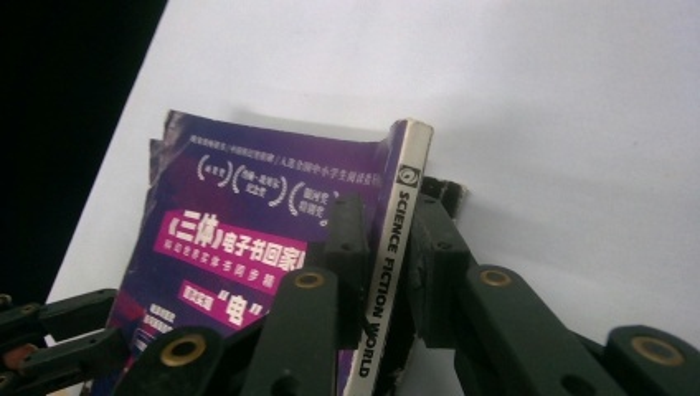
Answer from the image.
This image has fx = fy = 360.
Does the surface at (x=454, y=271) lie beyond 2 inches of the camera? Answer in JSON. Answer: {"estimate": true}
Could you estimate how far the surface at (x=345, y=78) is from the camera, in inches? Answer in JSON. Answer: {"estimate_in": 7}
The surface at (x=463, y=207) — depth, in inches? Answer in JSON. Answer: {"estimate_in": 5}
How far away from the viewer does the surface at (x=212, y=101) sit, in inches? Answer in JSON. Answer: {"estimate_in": 10}
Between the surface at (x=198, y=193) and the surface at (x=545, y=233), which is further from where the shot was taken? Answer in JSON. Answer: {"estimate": "surface at (x=198, y=193)"}
